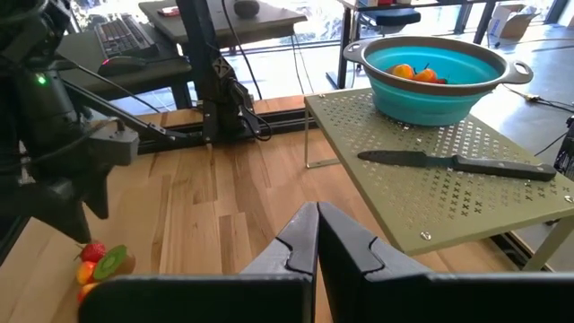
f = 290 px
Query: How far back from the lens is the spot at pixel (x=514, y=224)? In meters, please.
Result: 0.280 meters
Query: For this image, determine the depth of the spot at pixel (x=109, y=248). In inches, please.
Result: 17.3 inches
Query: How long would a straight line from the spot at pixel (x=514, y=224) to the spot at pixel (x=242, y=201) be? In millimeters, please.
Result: 386 millimeters
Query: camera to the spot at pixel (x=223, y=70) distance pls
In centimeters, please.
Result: 57.2 centimeters
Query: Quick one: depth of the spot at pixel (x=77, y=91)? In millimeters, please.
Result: 523 millimeters
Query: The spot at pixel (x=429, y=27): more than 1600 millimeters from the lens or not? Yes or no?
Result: yes
